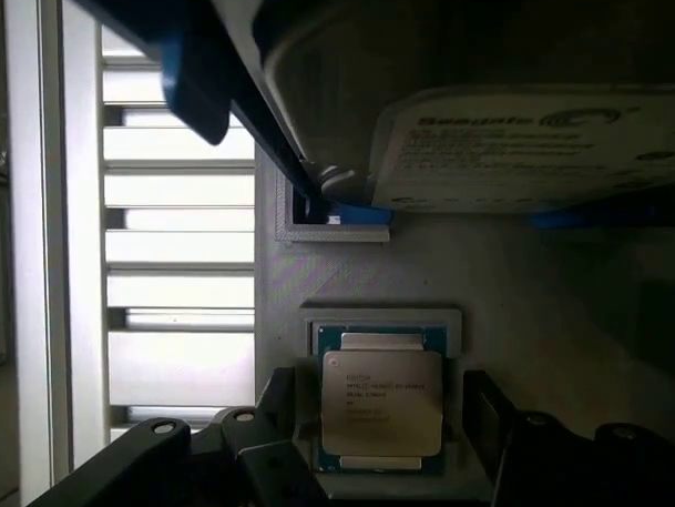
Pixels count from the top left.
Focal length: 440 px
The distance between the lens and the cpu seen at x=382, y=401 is 5.9 inches.
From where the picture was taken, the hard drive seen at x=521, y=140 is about 2.3 inches away.
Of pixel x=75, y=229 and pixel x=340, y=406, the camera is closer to pixel x=340, y=406.
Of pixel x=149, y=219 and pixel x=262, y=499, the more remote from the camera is pixel x=149, y=219.
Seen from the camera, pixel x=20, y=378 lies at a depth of 6.9 inches.
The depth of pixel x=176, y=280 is 6.8 inches.
